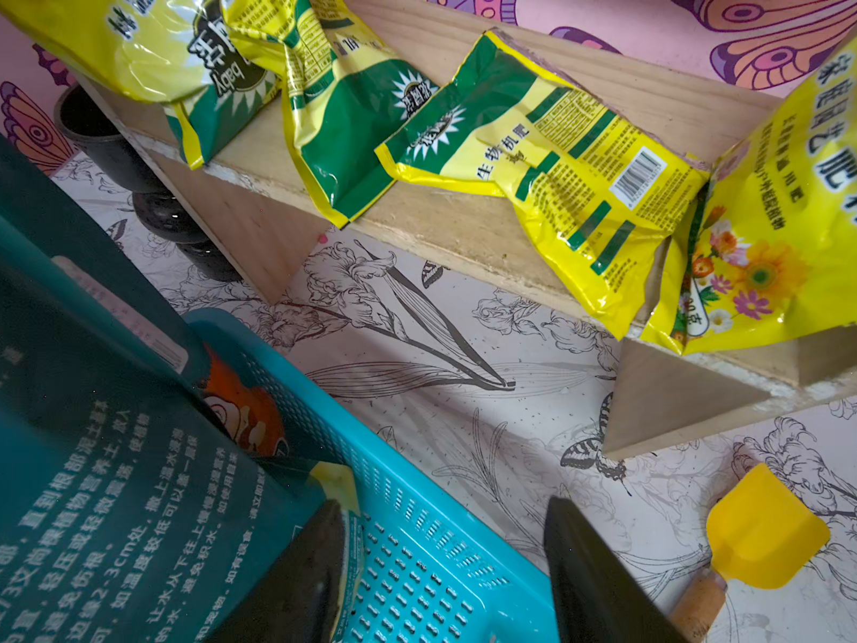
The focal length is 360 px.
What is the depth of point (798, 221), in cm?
12.9
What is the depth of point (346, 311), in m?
0.406
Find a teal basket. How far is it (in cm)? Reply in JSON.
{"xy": [448, 585], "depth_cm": 29.8}
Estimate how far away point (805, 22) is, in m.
0.331
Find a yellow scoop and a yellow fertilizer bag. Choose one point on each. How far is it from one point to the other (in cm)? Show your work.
Yellow scoop: at (766, 534), depth ~ 31.2 cm
Yellow fertilizer bag: at (512, 135), depth ~ 18.0 cm
Difference across the image ~ 35.7 cm
Depth difference = 31.2 - 18.0 = 13.2 cm
Distance = sqrt(difference across the image**2 + depth difference**2) = sqrt(35.7**2 + 13.2**2) = 38.1 cm
